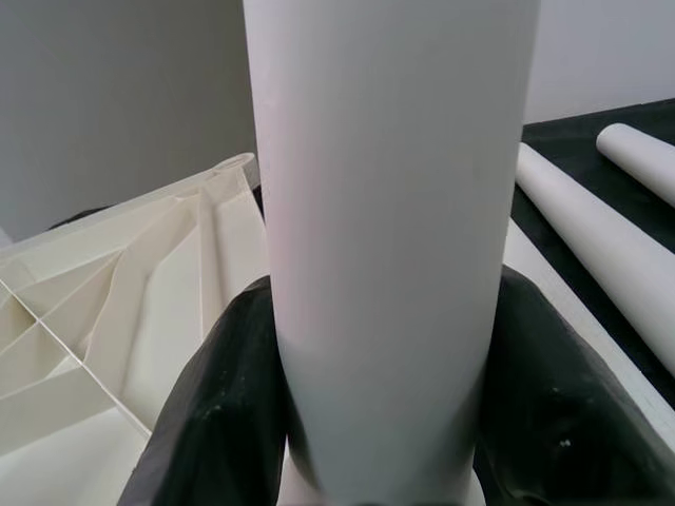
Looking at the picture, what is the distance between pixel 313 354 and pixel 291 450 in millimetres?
23

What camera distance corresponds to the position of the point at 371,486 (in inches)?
2.70

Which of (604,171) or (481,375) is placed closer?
(481,375)

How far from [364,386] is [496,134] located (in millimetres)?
39

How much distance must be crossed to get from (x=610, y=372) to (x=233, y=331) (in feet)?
0.180

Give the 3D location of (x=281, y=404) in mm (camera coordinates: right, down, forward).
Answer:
(-9, 25, 68)

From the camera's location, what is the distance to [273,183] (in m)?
0.062

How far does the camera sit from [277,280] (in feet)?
0.212

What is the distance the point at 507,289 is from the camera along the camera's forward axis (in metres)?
0.070

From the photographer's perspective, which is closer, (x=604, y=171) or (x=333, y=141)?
(x=333, y=141)

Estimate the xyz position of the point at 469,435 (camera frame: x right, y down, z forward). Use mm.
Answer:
(22, 31, 70)

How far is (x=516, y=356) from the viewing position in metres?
0.060

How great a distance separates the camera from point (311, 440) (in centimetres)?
6.9

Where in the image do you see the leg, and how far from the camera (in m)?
[384, 211], 0.055 m

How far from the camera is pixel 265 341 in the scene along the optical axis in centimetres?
6.5

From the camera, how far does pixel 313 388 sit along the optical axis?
0.211ft
